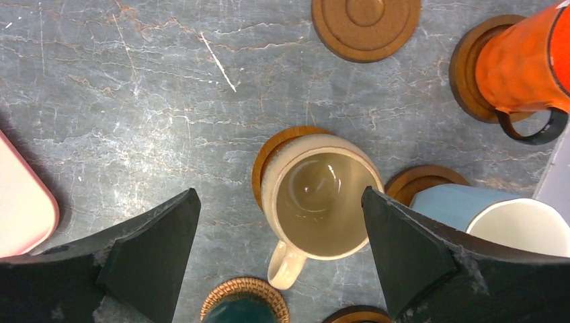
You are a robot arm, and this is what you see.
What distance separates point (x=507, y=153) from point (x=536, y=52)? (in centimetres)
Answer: 13.0 centimetres.
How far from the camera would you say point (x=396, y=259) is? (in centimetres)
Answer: 10.7 centimetres.
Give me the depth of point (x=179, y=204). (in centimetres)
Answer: 12.1 centimetres.
